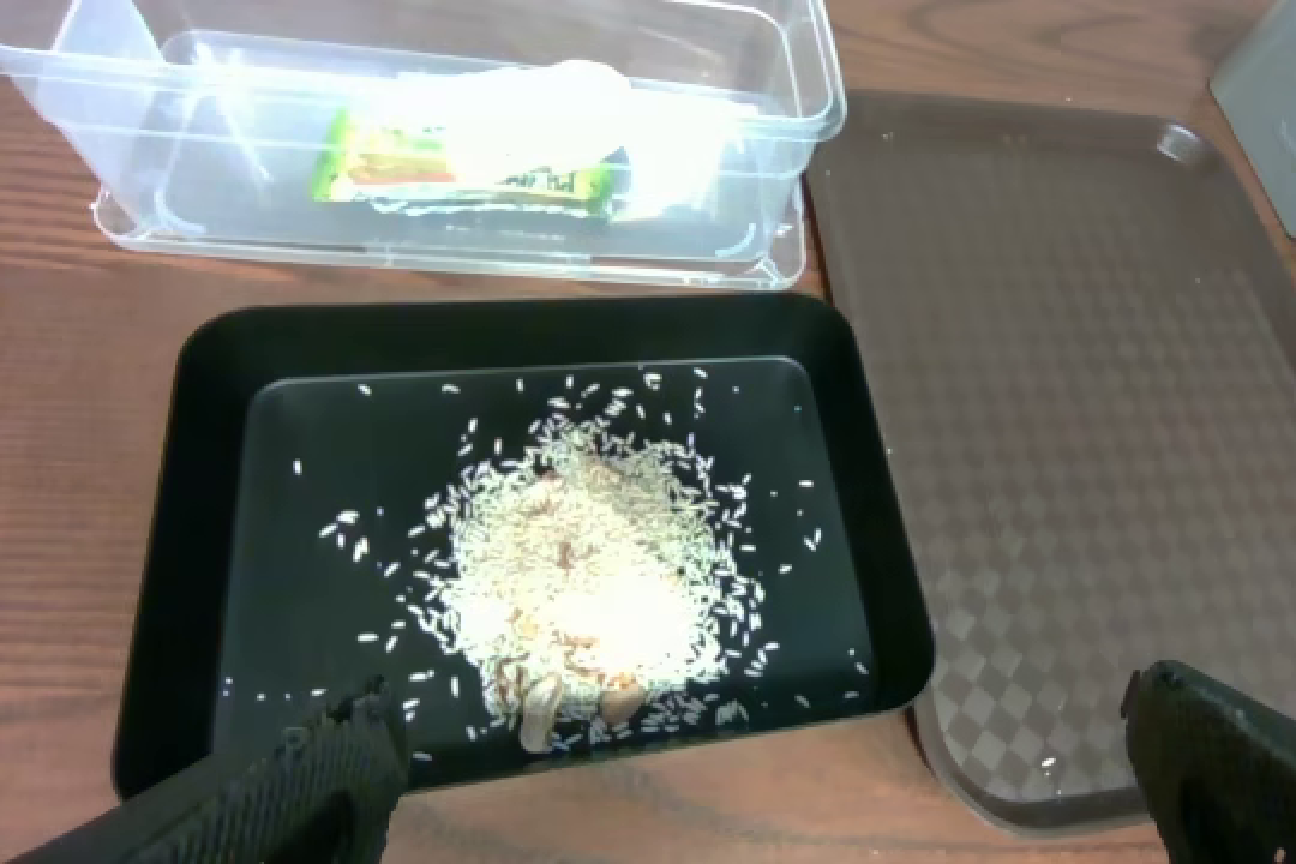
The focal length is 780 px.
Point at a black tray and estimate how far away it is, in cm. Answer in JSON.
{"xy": [313, 387], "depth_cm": 33.1}
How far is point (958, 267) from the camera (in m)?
0.439
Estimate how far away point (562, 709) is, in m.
0.293
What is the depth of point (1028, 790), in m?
0.316
